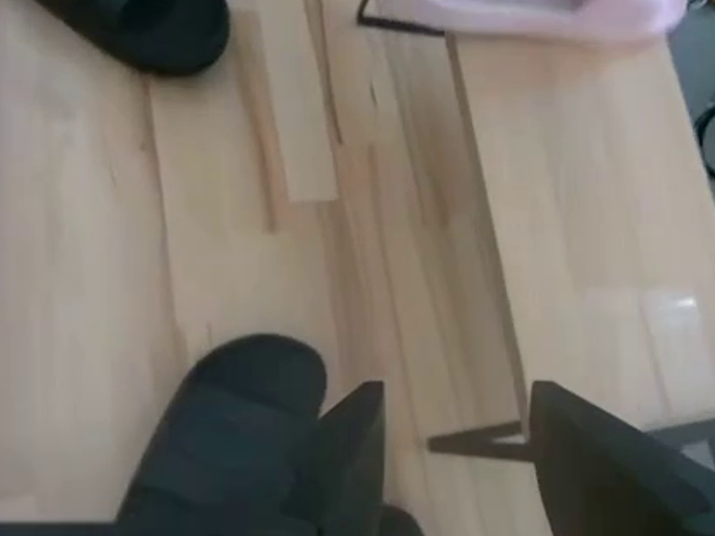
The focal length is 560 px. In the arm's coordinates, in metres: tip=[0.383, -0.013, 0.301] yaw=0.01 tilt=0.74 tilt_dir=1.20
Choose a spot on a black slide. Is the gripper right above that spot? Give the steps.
Black slide: at (238, 428)
Where the gripper would land: (282, 462)
Offset right in the picture ≈ -0.033 m
Offset up in the picture ≈ 0.017 m
Picture right, in the arm's axes = (cos(yaw), sin(yaw)) = (cos(0.01), sin(0.01)) = (1.000, 0.010)
Picture up, in the arm's axes = (-sin(yaw), cos(yaw)) = (-0.010, 1.000)
Move = offset right × picture right + offset up × picture up = -0.033 × (1.000, 0.010) + 0.017 × (-0.010, 1.000) = (-0.033, 0.017) m
New position = tip + move = (0.383, -0.013) + (-0.033, 0.017) = (0.350, 0.004) m
Distance to move = √((-0.033)² + 0.017²) = 0.037 m
Lined up (within 0.02 m)? 0.037 ≥ 0.02, so no
